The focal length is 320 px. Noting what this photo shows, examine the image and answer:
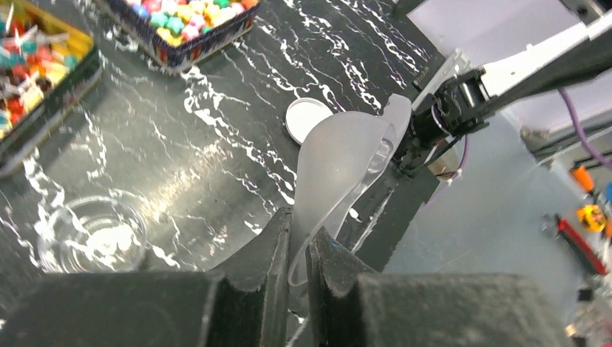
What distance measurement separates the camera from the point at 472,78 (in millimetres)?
467

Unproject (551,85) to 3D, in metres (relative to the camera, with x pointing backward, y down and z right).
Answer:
(-0.184, -0.051, 0.142)

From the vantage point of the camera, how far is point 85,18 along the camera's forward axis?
0.407m

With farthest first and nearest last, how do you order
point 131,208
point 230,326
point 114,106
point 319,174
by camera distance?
point 114,106 → point 131,208 → point 319,174 → point 230,326

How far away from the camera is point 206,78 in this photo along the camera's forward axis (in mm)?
450

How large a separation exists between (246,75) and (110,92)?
18.3 cm

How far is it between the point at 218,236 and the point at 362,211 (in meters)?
0.220

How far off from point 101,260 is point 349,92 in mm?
438

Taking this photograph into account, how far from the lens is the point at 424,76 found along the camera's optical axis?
669mm

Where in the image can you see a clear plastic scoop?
(341, 160)

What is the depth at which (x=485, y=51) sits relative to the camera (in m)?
0.715

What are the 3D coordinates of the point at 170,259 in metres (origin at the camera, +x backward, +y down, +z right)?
(-0.355, 0.096, -0.153)

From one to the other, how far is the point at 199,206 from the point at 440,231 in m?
0.393

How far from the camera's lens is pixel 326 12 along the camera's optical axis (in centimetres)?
60.4

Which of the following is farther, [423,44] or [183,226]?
[423,44]

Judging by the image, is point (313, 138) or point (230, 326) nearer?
point (230, 326)

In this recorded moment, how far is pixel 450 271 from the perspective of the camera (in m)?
0.544

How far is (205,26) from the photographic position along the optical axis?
46.5 cm
